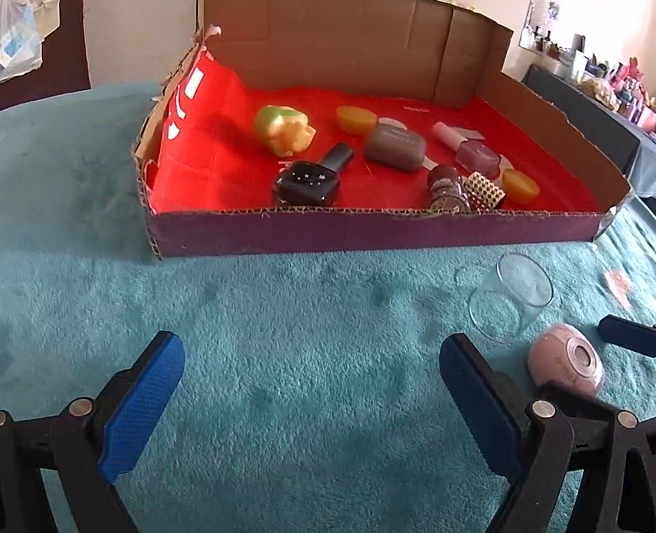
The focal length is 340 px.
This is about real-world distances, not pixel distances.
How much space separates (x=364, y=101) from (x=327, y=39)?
8.4 centimetres

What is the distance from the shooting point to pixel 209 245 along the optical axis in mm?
166

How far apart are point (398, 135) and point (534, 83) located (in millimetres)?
1359

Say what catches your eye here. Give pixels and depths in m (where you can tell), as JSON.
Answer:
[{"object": "cardboard box", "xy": [368, 234], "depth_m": 0.178}, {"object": "clear glass", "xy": [511, 297]}]

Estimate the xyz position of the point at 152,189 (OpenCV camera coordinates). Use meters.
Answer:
(-0.079, -0.034, 0.136)

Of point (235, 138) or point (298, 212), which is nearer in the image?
point (298, 212)

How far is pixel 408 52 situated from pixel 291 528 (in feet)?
1.423

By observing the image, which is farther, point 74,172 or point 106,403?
point 74,172

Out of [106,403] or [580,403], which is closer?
[106,403]

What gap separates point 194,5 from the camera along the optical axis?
851 mm

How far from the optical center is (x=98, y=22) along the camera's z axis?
79.1cm

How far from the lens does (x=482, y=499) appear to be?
0.108 metres

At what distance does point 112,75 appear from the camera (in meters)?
0.973

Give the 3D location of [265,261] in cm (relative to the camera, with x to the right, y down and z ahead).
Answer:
(-3.3, -0.2, 18.0)

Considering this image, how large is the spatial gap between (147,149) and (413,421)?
16.9 centimetres

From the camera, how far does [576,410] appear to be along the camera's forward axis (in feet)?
0.358

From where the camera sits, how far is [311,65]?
0.332 m

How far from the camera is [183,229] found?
14.9cm
